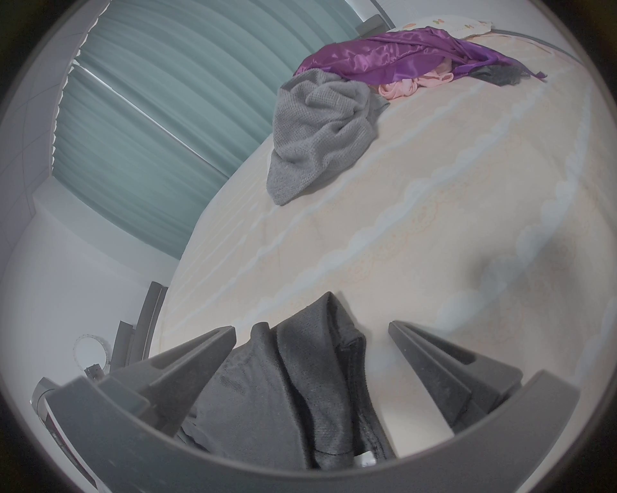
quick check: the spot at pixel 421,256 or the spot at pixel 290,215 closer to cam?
The spot at pixel 421,256
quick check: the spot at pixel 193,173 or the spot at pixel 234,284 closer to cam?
The spot at pixel 234,284
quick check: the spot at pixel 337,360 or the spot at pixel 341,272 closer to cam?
The spot at pixel 337,360
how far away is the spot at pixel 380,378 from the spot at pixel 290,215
19.1 centimeters
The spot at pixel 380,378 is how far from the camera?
7.3 centimeters
